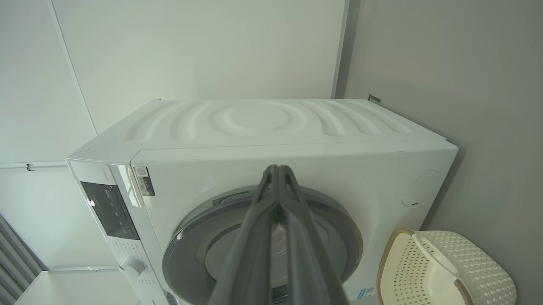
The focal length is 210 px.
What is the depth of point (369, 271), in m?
0.582
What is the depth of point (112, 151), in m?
0.377
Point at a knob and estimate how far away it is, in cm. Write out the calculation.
Position in the image: (130, 267)
Opposite edges: (122, 260), (140, 274)
Size in pixels = √((140 - 122)² + (274 - 260)²) = 23 px
Physical size ≈ 5.1 cm
Distance from the camera = focal length · physical size / size in pixels = 210 · 5.1 / 23 = 46.6 cm
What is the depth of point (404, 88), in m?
0.609
